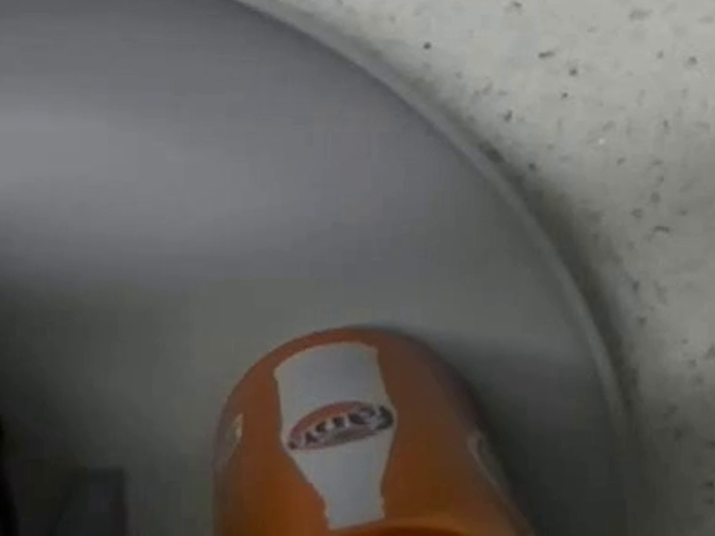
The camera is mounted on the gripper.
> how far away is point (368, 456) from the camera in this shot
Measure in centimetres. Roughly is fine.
approx. 22 centimetres
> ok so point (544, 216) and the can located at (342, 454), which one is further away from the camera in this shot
point (544, 216)
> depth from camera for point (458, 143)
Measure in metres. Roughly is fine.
approx. 0.26 metres
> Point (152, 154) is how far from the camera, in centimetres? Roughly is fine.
approx. 27 centimetres
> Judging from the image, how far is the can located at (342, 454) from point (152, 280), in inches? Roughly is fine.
approx. 3 inches
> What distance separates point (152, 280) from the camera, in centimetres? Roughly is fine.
approx. 28 centimetres
